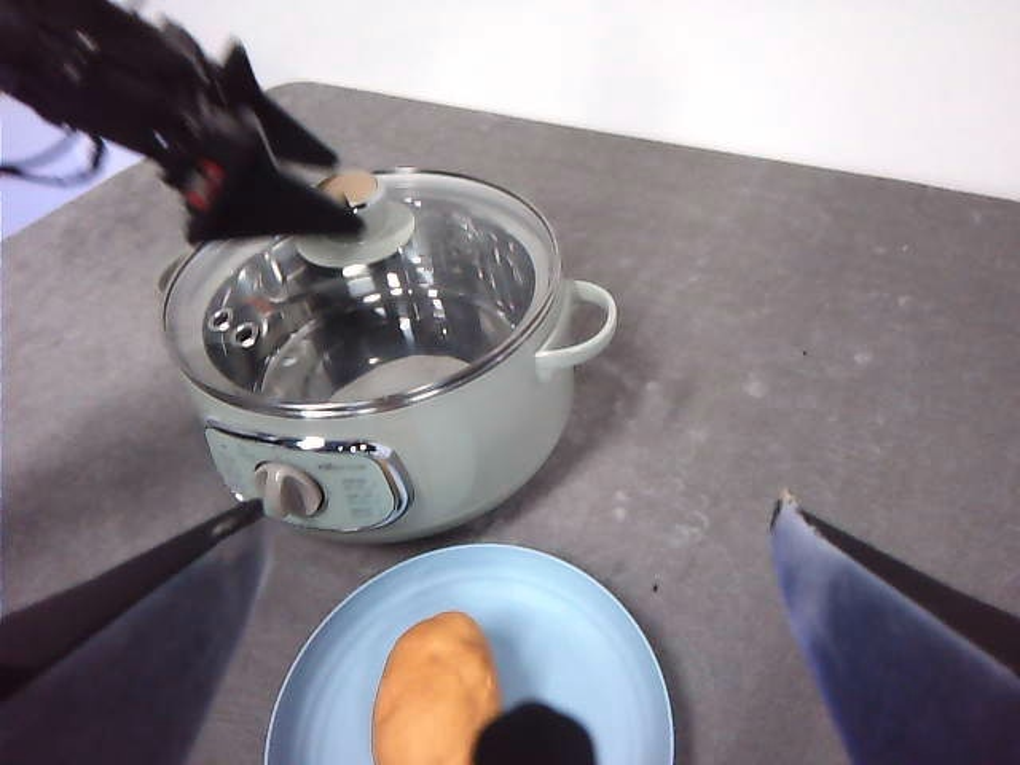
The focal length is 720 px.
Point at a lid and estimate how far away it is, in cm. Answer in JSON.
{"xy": [284, 325], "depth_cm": 49.1}
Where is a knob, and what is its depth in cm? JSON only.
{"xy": [289, 493], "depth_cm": 38.8}
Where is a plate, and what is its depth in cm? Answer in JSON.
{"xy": [571, 652], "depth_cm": 39.8}
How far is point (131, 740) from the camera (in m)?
0.073
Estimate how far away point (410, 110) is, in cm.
92.0
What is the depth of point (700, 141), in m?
0.793
